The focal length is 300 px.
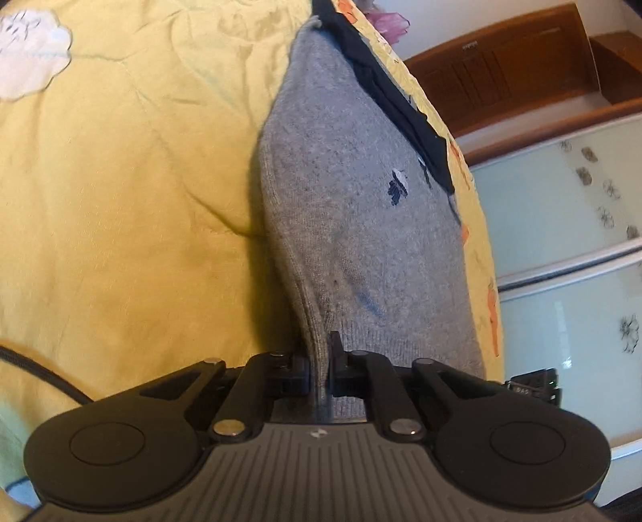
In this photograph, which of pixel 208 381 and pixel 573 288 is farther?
pixel 573 288

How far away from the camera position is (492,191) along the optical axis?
131.9cm

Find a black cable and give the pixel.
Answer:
[43,369]

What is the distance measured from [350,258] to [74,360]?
0.535 feet

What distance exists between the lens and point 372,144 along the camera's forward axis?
284 mm

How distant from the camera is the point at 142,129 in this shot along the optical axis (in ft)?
0.345

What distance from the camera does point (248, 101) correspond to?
16.6 cm

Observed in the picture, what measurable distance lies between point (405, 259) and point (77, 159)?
255 mm

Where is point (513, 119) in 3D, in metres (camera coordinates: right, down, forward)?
(1.818, -1.360, 2.103)

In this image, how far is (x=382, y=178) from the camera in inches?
10.85

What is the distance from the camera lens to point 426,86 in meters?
2.095

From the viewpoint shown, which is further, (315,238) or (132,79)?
(315,238)

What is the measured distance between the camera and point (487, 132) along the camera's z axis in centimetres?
227.9

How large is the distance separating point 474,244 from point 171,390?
70.2cm

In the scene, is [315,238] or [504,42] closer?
[315,238]

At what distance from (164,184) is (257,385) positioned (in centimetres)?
8.9

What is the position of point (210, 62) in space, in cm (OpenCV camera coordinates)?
(-6.5, -12.4, 14.3)

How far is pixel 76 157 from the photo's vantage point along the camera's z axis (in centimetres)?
8.0
